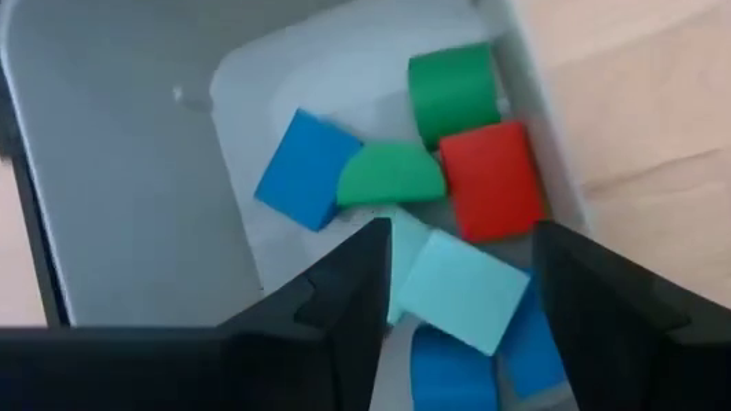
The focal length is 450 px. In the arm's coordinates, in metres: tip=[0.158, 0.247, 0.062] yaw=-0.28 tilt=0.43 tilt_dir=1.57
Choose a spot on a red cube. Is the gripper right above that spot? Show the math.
Red cube: pixel (491, 179)
Where the gripper would land: (467, 232)
Gap right in the picture ~ 0.007 m
Gap up in the picture ~ 0.018 m
Picture right, in the arm's axes = (cos(yaw), sin(yaw)) = (cos(-0.28), sin(-0.28)) = (0.961, -0.276)
Picture up, in the arm's axes = (-sin(yaw), cos(yaw)) = (0.276, 0.961)
Move = gap right * picture right + gap up * picture up = 0.007 * (0.961, -0.276) + 0.018 * (0.276, 0.961) = (0.012, 0.015) m
Goal = tip + move = (0.158, 0.247) + (0.012, 0.015) = (0.170, 0.262) m
Length of the move = sqrt(0.012**2 + 0.015**2) = 0.019 m
Lined up (within 0.02 m)? 0.019 < 0.02, so yes
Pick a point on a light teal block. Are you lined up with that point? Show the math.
Light teal block: pixel (462, 304)
Where the gripper would land: (467, 232)
Gap right in the picture ~ -0.002 m
Gap up in the picture ~ -0.022 m
Picture right, in the arm's axes = (cos(yaw), sin(yaw)) = (cos(-0.28), sin(-0.28)) = (0.961, -0.276)
Picture up, in the arm's axes = (-sin(yaw), cos(yaw)) = (0.276, 0.961)
Move = gap right * picture right + gap up * picture up = -0.002 * (0.961, -0.276) + (-0.022) * (0.276, 0.961) = (-0.008, -0.021) m
Goal = tip + move = (0.158, 0.247) + (-0.008, -0.021) = (0.150, 0.226) m
Length of the move = sqrt((-0.008)**2 + (-0.021)**2) = 0.022 m
Lined up (within 0.02 m)? 0.022 >= 0.02, so no
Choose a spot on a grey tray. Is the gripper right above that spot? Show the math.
Grey tray: pixel (128, 124)
Where the gripper would land: (467, 232)
Gap right in the picture ~ -0.116 m
Gap up in the picture ~ 0.036 m
Picture right, in the arm's axes = (cos(yaw), sin(yaw)) = (cos(-0.28), sin(-0.28)) = (0.961, -0.276)
Picture up, in the arm's axes = (-sin(yaw), cos(yaw)) = (0.276, 0.961)
Move = gap right * picture right + gap up * picture up = -0.116 * (0.961, -0.276) + 0.036 * (0.276, 0.961) = (-0.102, 0.067) m
Goal = tip + move = (0.158, 0.247) + (-0.102, 0.067) = (0.056, 0.314) m
Length of the move = sqrt((-0.102)**2 + 0.067**2) = 0.122 m
Lined up (within 0.02 m)? 0.122 >= 0.02, so no
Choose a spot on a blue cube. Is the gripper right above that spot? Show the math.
Blue cube: pixel (304, 169)
Where the gripper would land: (467, 232)
Gap right in the picture ~ -0.060 m
Gap up in the picture ~ 0.022 m
Picture right, in the arm's axes = (cos(yaw), sin(yaw)) = (cos(-0.28), sin(-0.28)) = (0.961, -0.276)
Picture up, in the arm's axes = (-sin(yaw), cos(yaw)) = (0.276, 0.961)
Move = gap right * picture right + gap up * picture up = -0.060 * (0.961, -0.276) + 0.022 * (0.276, 0.961) = (-0.052, 0.038) m
Goal = tip + move = (0.158, 0.247) + (-0.052, 0.038) = (0.106, 0.285) m
Length of the move = sqrt((-0.052)**2 + 0.038**2) = 0.064 m
Lined up (within 0.02 m)? 0.064 >= 0.02, so no
